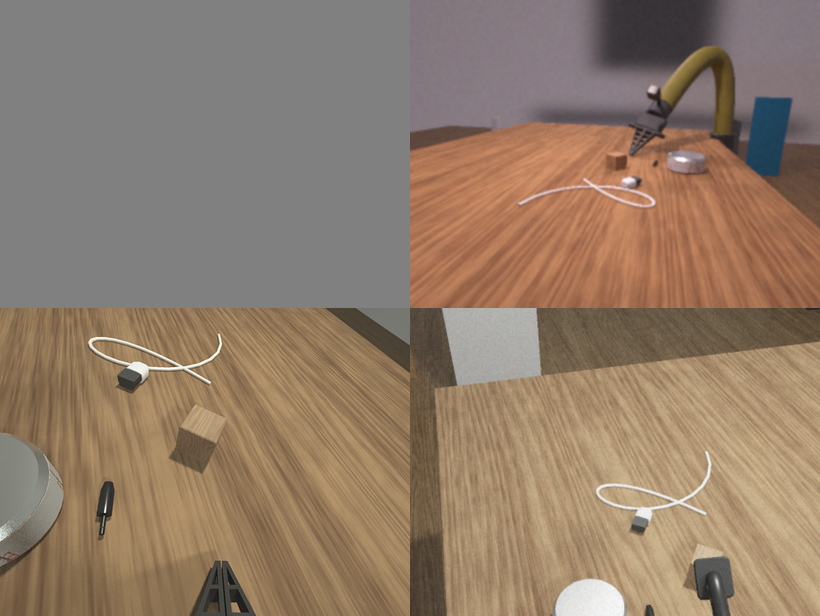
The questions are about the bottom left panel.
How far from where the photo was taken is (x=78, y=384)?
0.217 metres

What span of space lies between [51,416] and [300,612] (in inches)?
10.45

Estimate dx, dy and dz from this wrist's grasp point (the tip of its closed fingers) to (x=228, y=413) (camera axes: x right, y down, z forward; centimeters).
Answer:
(1.8, -13.4, 10.3)

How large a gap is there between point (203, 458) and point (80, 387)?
0.510 ft

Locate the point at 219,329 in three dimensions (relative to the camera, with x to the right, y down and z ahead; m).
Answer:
(0.027, -0.246, 0.371)

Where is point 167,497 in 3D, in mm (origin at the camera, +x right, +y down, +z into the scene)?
(-32, 30, 169)

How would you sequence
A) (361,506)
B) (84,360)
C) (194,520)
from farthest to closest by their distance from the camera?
(84,360) → (361,506) → (194,520)

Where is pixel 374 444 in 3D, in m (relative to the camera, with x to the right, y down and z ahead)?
(0.239, -0.024, 0.279)

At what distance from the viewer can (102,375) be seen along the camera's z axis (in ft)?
0.765

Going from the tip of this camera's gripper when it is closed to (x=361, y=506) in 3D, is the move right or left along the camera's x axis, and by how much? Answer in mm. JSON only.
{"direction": "right", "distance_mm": 154}

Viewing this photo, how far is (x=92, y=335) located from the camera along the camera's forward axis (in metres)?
0.272

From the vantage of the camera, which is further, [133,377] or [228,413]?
[228,413]

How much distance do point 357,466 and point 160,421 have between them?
9.56 inches

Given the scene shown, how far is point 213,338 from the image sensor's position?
347 mm

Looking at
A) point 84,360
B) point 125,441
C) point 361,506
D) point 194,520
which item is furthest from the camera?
point 84,360

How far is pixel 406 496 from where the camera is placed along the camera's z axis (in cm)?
23.4

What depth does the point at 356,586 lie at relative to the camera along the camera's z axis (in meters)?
0.162

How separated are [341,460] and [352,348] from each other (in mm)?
403

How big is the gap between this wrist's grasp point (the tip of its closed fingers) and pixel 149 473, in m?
0.095

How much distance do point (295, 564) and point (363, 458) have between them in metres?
0.184

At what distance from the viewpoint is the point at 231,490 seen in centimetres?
18.6

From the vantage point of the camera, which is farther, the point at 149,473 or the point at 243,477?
the point at 243,477

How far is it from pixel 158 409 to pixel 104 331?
0.168 metres

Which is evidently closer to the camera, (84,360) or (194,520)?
(194,520)

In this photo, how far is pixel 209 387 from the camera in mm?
267

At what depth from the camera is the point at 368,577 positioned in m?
0.169
